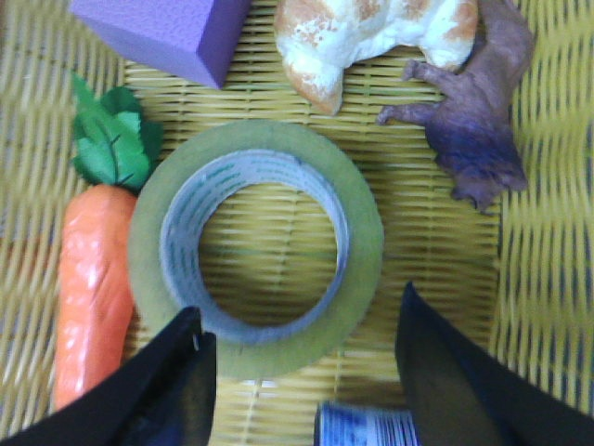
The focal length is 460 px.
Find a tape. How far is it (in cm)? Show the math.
Location: (232, 157)
Edges: (146, 183), (366, 309)
Size in the image = √((366 − 146)² + (309 − 183)²) = 254 px
Real size ≈ 11.0 cm
Depth = focal length × real size ÷ size in the image = 460 × 11.0 ÷ 254 = 19.9 cm
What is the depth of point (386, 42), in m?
0.233
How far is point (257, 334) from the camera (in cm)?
19.2
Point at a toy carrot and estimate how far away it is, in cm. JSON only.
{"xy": [118, 143], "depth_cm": 22.4}
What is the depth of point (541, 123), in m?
0.228
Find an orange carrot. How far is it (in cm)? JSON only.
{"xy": [96, 295], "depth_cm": 21.5}
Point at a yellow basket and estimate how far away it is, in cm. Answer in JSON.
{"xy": [508, 273], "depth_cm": 23.6}
